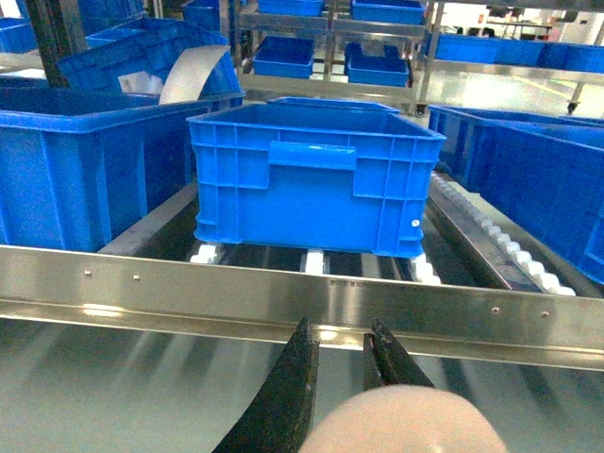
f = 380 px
the surface at (17, 146) distance to camera - 385 millimetres
camera-to-pale rounded blob near (407, 425) distance - 62 millimetres
the surface at (580, 322) camera depth - 436 millimetres
the surface at (338, 148) depth value - 438 millimetres
estimated 3D distance, the pale rounded blob near (407, 425) to the surface at (80, 156) - 437 millimetres
